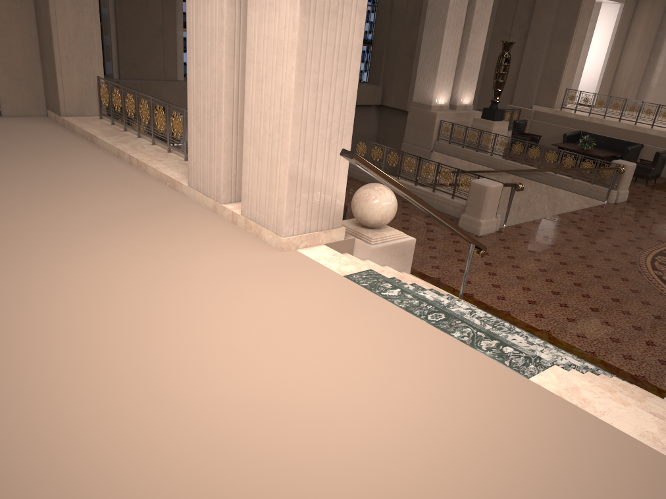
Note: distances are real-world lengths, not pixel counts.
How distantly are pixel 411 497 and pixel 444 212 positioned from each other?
27.1ft

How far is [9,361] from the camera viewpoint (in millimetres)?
3220

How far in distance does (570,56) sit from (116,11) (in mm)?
12880

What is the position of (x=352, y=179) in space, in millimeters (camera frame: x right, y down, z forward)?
(394, -1411, 12013)

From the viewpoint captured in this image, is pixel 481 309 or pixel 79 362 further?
pixel 481 309

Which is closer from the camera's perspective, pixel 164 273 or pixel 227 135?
pixel 164 273

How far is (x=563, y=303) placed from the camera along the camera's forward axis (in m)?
7.23

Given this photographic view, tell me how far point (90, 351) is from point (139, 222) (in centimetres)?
234

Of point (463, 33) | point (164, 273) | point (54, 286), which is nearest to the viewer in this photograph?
point (54, 286)

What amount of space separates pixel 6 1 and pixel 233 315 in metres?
7.49

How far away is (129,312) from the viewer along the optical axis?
3.89 metres

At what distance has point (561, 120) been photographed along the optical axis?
17884 millimetres

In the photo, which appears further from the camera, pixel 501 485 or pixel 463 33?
pixel 463 33

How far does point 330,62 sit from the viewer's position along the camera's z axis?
16.1ft

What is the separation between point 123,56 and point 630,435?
55.1 ft

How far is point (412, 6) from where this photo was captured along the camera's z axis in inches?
860

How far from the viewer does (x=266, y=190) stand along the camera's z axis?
5.28m

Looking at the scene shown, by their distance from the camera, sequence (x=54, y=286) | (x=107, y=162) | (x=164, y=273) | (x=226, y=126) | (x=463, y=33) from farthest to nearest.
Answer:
(x=463, y=33), (x=107, y=162), (x=226, y=126), (x=164, y=273), (x=54, y=286)

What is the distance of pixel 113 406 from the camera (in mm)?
2941

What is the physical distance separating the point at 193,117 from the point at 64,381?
3.59m

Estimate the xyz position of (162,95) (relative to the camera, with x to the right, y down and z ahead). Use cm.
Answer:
(-495, -444, 1752)

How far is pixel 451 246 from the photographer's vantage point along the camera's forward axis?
347 inches

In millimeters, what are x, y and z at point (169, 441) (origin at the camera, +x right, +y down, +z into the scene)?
(-796, 931, 2734)
